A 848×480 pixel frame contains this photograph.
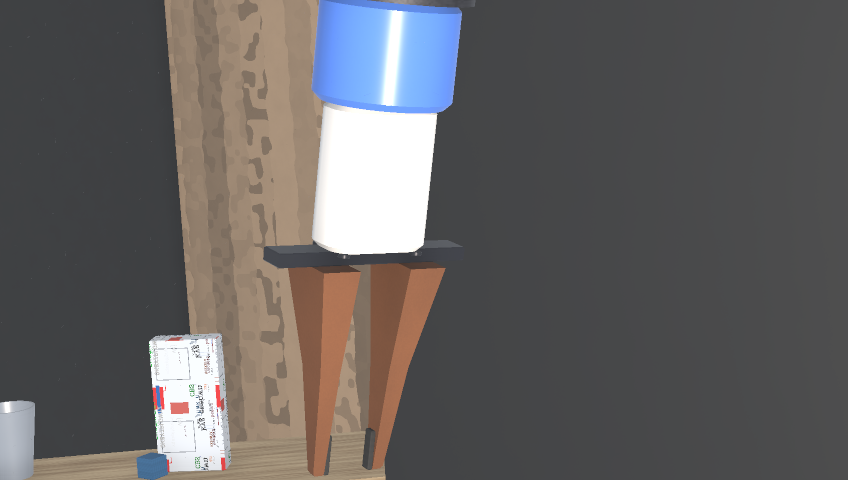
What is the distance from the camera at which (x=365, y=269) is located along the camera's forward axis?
12.569 feet

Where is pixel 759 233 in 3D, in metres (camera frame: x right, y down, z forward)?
(0.146, -0.003, 0.679)

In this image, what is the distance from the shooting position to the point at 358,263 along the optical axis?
0.63m

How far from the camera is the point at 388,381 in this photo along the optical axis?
2.151 ft

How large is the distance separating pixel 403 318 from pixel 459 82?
149 mm

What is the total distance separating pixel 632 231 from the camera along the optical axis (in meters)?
0.71

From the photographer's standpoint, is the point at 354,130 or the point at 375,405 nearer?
the point at 354,130

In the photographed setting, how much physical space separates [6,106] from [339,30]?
330.1cm

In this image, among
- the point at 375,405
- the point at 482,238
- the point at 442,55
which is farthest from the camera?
the point at 482,238

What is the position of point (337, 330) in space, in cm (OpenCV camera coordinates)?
(-3.5, 3.7, 63.1)

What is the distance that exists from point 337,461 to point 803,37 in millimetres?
1554

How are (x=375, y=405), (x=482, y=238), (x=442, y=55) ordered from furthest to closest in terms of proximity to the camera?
(x=482, y=238) > (x=375, y=405) > (x=442, y=55)

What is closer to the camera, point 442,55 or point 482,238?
point 442,55

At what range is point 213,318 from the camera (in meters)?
4.19

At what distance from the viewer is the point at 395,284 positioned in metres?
0.65

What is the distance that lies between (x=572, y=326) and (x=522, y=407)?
0.165ft

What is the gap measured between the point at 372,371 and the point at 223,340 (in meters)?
3.56

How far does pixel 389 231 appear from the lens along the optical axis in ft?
2.07

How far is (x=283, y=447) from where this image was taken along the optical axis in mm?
2223

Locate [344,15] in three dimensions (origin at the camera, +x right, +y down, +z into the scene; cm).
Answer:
(-3.1, -8.6, 60.0)

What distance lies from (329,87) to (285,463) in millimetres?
1582

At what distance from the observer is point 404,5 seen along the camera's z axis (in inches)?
23.46
